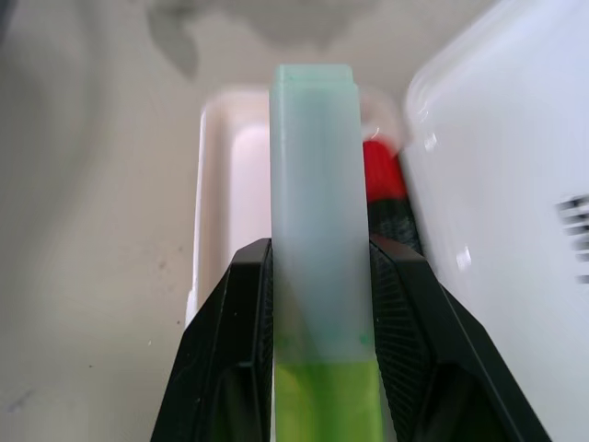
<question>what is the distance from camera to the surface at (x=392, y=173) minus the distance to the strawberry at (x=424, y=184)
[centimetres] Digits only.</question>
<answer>Not in view.</answer>
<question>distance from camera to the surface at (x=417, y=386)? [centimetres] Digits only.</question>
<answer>6</answer>
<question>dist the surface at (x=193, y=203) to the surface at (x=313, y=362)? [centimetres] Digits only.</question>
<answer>9</answer>
